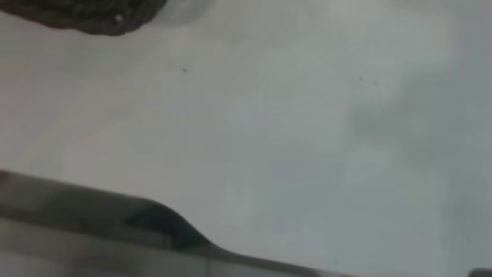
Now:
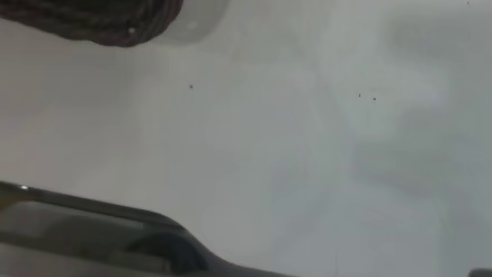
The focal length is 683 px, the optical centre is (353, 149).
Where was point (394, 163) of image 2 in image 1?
[397, 149]
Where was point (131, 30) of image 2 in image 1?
[118, 18]
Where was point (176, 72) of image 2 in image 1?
[169, 55]
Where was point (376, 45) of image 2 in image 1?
[378, 26]
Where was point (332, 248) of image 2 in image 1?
[333, 236]
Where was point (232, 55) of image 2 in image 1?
[227, 37]
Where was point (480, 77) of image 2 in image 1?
[487, 59]
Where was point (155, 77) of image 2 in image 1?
[147, 59]
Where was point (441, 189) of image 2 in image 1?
[446, 176]
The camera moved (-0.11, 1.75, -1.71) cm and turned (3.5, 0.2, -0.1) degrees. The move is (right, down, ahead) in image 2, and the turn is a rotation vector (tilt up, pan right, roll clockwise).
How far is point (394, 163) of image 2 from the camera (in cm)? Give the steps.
In image 1: (397, 149)
Lens distortion: small
Corrected for the turn = (397, 149) rotated by (-3.5, -0.2, 0.1) degrees = (395, 191)
Disparity in y = 191 - 163 = 28 px
Pixels from centre = 191 - 149 = 42 px
Depth = (focal length * move down - pixels from centre * move ahead) / disparity = (683 * 1.75 - 42 * (-1.71)) / 28 = (1195.25 - (-71.82)) / 28 = 1267.07 / 28 = 45.3 cm
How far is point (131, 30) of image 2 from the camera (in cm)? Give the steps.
In image 1: (118, 18)
Lens distortion: small
Corrected for the turn = (118, 18) rotated by (-3.5, -0.2, 0.1) degrees = (118, 60)
Disparity in y = 60 - 30 = 30 px
Pixels from centre = 60 - 149 = -89 px
Depth = (focal length * move down - pixels from centre * move ahead) / disparity = (683 * 1.75 - (-89) * (-1.71)) / 30 = (1195.25 - 152.19) / 30 = 1043.06 / 30 = 34.8 cm
